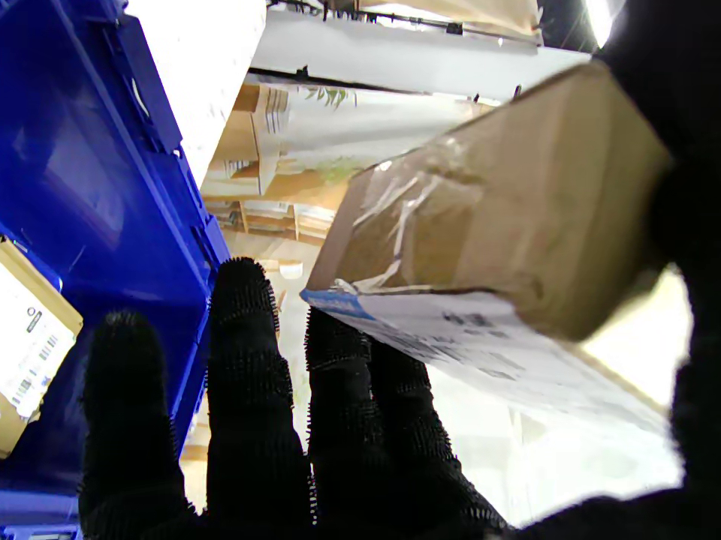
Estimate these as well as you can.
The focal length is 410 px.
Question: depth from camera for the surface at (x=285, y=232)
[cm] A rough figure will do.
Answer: 94

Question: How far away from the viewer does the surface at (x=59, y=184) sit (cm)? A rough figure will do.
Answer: 25

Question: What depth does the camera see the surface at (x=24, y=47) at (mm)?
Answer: 172

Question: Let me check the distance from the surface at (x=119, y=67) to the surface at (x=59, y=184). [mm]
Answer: 105

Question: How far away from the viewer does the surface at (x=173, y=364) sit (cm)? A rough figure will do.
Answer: 33

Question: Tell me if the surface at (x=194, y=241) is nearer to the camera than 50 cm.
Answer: Yes.

